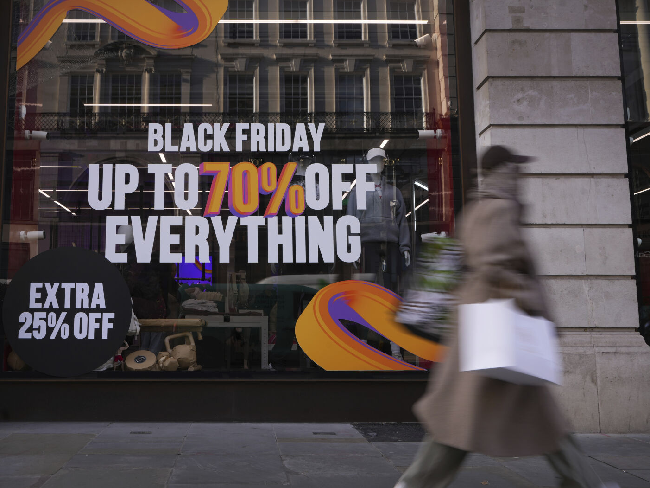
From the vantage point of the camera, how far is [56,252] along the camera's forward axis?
7.34 meters

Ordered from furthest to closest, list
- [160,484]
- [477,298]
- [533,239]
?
[533,239]
[160,484]
[477,298]

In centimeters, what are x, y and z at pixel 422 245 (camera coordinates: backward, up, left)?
(-767, -1, -117)

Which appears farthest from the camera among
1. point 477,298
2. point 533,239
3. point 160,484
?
point 533,239

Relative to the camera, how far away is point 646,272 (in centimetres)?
769

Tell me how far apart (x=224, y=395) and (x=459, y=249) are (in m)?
3.91

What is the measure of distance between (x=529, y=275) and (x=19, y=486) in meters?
3.74

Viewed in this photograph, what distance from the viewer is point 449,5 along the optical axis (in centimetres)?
805

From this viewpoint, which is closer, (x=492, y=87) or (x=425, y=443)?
(x=425, y=443)

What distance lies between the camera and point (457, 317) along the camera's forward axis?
3826 millimetres

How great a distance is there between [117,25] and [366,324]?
15.9 ft

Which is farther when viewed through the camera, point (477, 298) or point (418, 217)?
point (418, 217)

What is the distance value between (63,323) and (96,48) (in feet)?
11.3

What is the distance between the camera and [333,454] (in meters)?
5.55

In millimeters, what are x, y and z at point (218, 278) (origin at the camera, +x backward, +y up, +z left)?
(-7502, -414, 1272)

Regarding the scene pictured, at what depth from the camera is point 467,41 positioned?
26.0 feet

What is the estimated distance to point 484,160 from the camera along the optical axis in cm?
391

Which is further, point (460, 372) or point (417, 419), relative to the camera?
point (417, 419)

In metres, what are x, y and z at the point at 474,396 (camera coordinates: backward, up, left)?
(-3.57, -0.85, -0.83)

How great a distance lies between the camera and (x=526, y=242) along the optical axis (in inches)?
152

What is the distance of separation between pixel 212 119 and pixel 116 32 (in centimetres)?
166

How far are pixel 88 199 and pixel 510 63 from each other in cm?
522

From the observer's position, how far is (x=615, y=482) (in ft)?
15.1
